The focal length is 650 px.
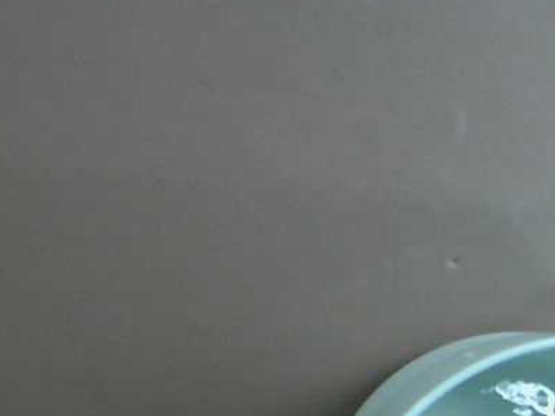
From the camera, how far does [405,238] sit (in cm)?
16.8

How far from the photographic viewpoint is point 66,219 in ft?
0.53

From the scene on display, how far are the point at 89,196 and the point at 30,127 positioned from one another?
2.1cm

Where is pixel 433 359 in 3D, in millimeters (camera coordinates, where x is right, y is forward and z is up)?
(41, 171, -40)

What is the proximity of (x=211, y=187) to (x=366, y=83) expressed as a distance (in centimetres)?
4.6

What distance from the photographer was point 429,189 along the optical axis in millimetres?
167

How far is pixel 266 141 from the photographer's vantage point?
16.3cm

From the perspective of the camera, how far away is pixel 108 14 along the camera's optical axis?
15.7 cm

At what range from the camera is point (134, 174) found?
16.1cm

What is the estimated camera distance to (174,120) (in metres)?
0.16

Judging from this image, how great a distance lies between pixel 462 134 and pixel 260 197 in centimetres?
5.4

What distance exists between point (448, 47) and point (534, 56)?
0.073 ft

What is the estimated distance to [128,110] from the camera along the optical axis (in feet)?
0.52

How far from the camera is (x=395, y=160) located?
0.17 metres

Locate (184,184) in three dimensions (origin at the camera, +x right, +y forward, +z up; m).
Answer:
(-0.023, 0.162, 0.006)

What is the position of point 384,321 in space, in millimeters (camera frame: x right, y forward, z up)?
(28, 170, -29)

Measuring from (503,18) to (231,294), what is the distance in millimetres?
97
